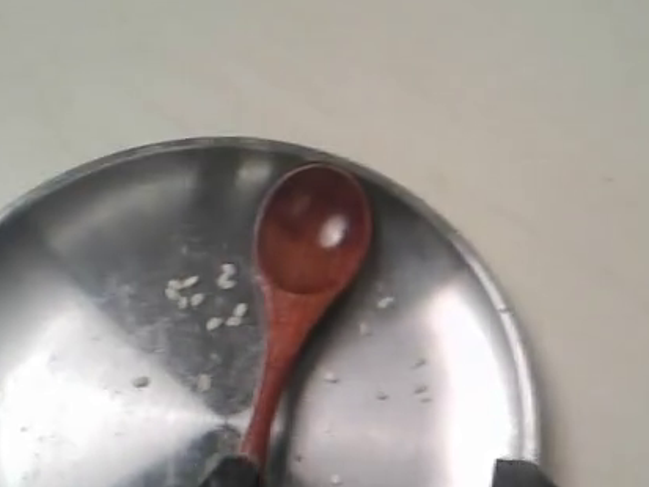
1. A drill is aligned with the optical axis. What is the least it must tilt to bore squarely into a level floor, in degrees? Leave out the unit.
28
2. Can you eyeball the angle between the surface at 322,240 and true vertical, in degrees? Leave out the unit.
83
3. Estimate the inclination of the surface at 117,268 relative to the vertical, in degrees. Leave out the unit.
81
